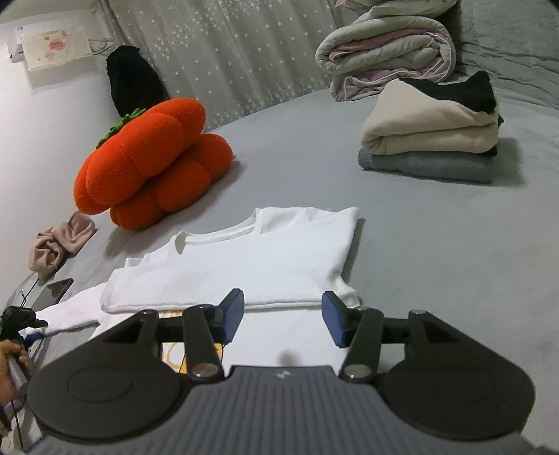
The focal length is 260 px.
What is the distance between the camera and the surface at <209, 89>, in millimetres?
The depth is 2076mm.
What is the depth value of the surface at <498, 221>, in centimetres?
I'd estimate 19.0cm.
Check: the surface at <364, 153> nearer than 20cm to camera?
no
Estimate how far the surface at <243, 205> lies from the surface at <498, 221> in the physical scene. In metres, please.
Straight line: 0.364m.
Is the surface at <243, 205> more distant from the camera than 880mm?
no
